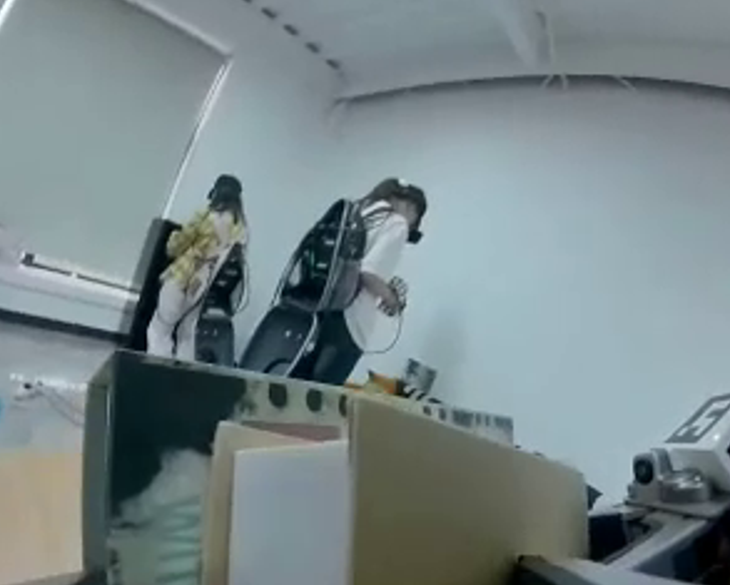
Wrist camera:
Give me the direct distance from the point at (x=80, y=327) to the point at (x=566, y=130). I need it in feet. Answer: About 11.3 ft.
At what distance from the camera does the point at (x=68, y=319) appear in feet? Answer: About 7.6 ft.
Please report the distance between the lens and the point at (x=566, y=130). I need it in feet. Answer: About 6.5 ft.
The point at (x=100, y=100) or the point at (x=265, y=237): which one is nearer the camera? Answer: The point at (x=100, y=100).
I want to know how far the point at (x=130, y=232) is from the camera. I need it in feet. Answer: About 8.8 ft.
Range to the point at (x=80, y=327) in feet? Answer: About 7.8 ft.
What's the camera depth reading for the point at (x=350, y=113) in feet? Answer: About 11.0 ft.
